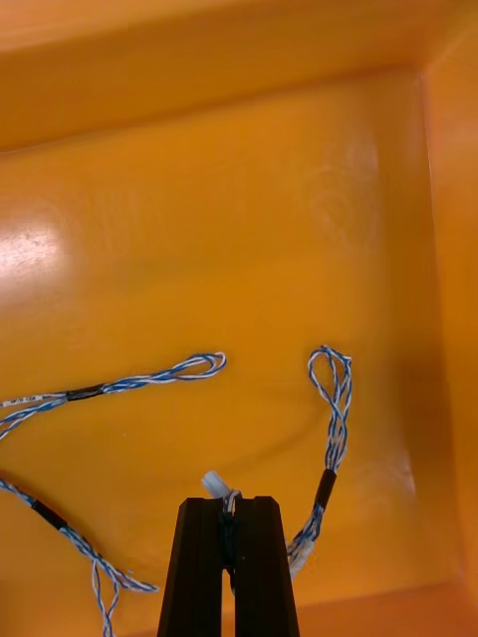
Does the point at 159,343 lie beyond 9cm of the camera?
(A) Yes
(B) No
(A)
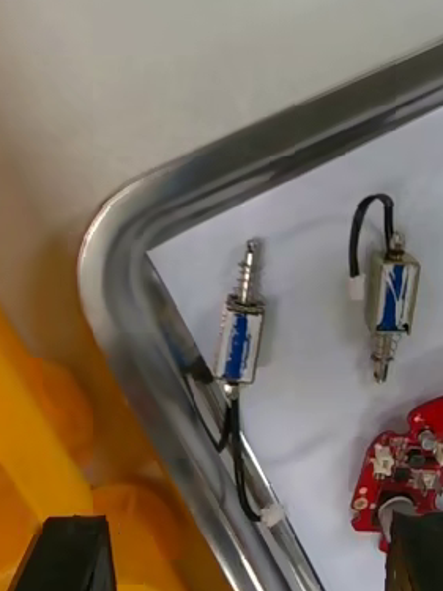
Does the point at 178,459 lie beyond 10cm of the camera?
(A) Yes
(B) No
(A)
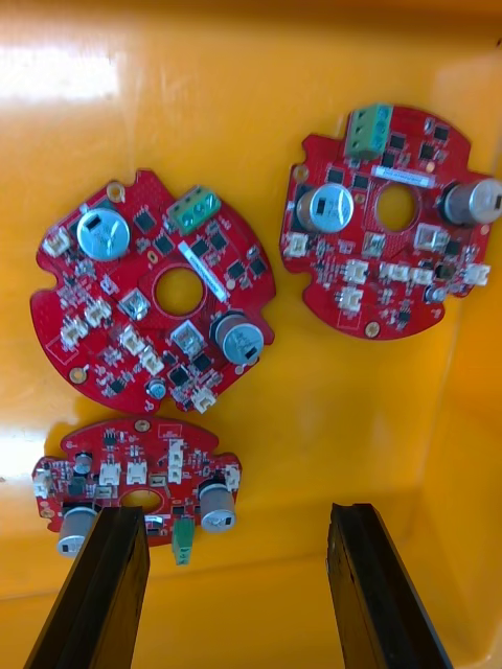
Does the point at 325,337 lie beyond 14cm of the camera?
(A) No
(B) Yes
(B)
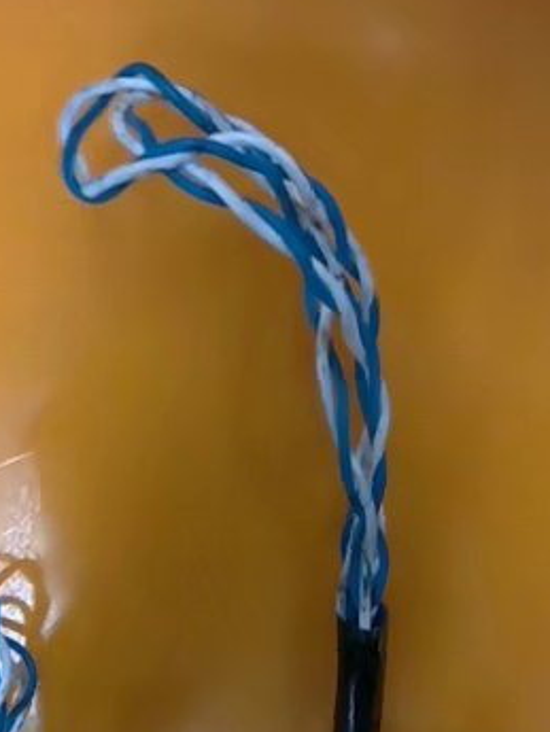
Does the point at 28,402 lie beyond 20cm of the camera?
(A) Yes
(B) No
(B)
